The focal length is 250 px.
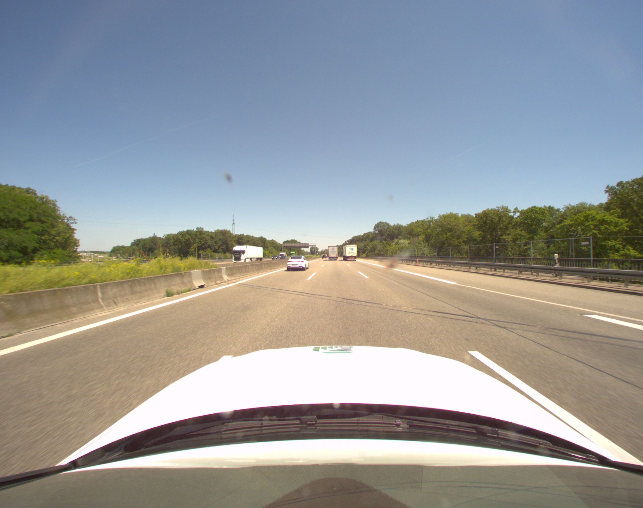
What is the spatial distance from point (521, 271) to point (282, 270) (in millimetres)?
20483

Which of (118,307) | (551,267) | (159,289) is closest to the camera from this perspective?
(118,307)

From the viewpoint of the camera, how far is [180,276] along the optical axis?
11.3 m

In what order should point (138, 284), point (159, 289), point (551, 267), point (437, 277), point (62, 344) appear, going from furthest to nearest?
point (437, 277) → point (551, 267) → point (159, 289) → point (138, 284) → point (62, 344)

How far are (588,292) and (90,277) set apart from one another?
16.8 meters

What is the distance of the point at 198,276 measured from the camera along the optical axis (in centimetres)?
1264

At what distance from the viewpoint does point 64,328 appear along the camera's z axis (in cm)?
606

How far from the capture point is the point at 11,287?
6.19 metres

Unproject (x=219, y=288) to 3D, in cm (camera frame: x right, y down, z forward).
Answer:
(-528, 174, 1319)

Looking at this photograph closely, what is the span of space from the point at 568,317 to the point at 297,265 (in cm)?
1803

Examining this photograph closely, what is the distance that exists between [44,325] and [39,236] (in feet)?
122

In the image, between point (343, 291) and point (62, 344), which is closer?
point (62, 344)

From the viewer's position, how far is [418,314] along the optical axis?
20.7ft

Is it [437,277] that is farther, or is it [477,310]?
[437,277]

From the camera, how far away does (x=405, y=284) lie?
12767mm

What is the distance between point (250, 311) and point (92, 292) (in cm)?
445

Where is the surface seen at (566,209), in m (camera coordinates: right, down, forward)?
(78.18, -13.95, 77.06)

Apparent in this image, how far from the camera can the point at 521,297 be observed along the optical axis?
8.34m

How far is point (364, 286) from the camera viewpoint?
12289 mm

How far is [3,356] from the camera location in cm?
437

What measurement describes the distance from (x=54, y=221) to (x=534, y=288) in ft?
153

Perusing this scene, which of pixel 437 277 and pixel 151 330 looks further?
pixel 437 277

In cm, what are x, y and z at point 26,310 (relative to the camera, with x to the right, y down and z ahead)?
(-653, 123, 581)
